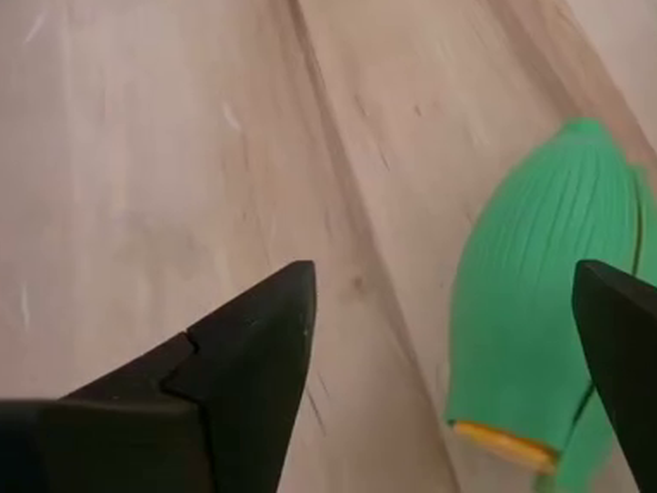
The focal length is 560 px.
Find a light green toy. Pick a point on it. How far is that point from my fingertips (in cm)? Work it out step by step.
Where the fingertips would meet: pixel (457, 282), depth: about 10.9 cm
Light green toy: pixel (571, 209), depth: about 13.7 cm
Ahead = object depth - fingertip depth = 13.7 - 10.9 = 2.8 cm
Right of the fingertips: about 3.1 cm
Down from the fingertips: about -1.3 cm
Total distance = sqrt(ahead^2 + right^2 + down^2) = sqrt(2.8^2 + 3.1^2 + (-1.3)^2) = 4.4 cm
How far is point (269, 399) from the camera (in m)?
0.077
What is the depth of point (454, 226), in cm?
17.3
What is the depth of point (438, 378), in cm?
15.6
